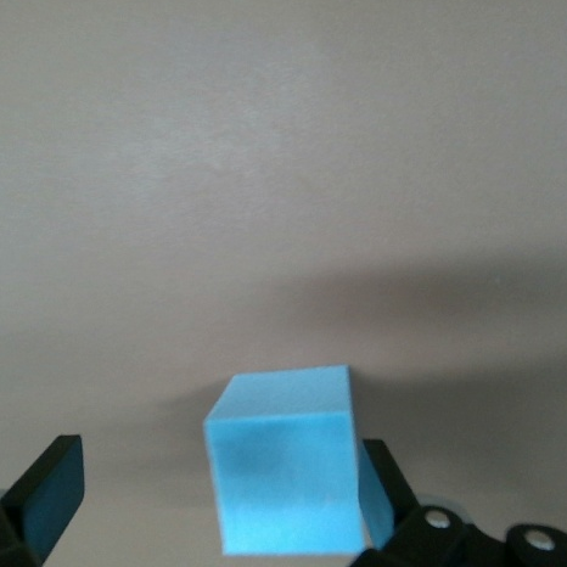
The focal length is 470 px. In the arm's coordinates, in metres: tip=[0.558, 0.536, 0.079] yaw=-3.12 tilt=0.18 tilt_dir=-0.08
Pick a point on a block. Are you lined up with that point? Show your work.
Block: pixel (285, 476)
Spot straight below the gripper: (236, 425)
Gap right in the image ≈ 0.020 m
Gap up in the image ≈ -0.019 m
Image right, in the arm's axes = (cos(yaw), sin(yaw)) = (cos(-3.12), sin(-3.12)) = (-1.000, -0.022)
Image up, in the arm's axes = (-sin(yaw), cos(yaw)) = (0.022, -1.000)
Move = gap right × image right + gap up × image up = 0.020 × (-1.000, -0.022) + (-0.019) × (0.022, -1.000) = (-0.020, 0.019) m
Target = tip + move = (0.558, 0.536) + (-0.020, 0.019) = (0.538, 0.555) m
Length of the move = √((-0.020)² + 0.019²) = 0.028 m
Lined up (within 0.02 m)? 0.028 ≥ 0.02, so no
